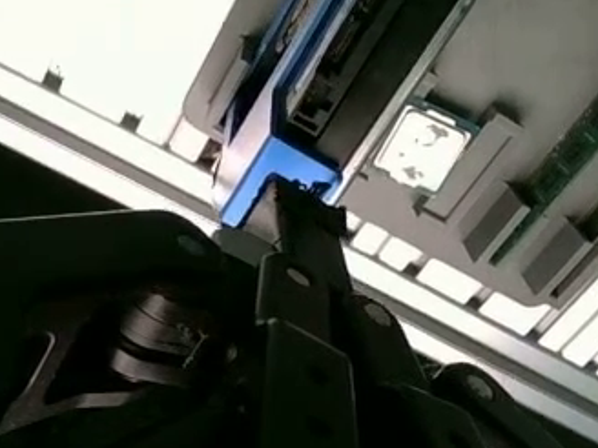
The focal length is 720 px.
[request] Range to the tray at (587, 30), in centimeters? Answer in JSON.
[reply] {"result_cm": 31.8}
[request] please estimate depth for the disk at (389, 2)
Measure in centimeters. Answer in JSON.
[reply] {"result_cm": 16.8}
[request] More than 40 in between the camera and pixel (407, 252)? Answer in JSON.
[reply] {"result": false}
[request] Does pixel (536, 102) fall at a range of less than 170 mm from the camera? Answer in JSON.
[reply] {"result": false}
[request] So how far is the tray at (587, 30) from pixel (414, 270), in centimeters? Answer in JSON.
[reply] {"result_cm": 13.4}
